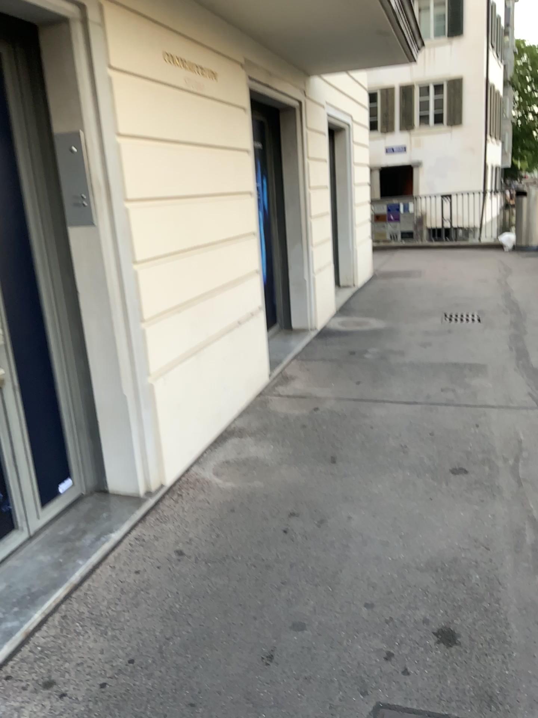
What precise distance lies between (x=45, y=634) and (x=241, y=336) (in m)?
2.40

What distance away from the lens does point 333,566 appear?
7.62ft

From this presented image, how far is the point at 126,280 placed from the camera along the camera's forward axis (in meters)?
2.74

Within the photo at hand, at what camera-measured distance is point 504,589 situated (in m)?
2.14

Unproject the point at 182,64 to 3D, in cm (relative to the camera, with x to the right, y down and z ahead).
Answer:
(-47, -155, 318)

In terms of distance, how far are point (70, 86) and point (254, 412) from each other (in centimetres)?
222

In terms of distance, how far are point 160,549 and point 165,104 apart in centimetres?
211

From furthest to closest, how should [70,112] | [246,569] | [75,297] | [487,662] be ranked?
[75,297], [70,112], [246,569], [487,662]

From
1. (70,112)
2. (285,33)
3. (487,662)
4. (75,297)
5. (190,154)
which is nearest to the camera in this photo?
(487,662)

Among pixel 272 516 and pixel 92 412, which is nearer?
pixel 272 516

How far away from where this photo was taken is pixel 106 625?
2072 mm

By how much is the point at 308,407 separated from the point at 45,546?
1.97 meters

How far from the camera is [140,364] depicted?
2.86m

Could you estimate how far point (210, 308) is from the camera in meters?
3.59

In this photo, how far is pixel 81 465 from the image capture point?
290 centimetres

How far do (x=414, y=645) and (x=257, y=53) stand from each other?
13.1 ft

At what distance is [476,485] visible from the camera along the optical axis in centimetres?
285

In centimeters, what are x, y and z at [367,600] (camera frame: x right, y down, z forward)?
(34, 86, 213)

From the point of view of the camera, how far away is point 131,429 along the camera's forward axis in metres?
2.89

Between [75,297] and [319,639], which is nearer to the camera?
[319,639]

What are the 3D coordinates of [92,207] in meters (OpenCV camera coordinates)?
(-0.76, -0.64, 2.57)

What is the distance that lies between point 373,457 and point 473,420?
30.6 inches

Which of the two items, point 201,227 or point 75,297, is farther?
point 201,227
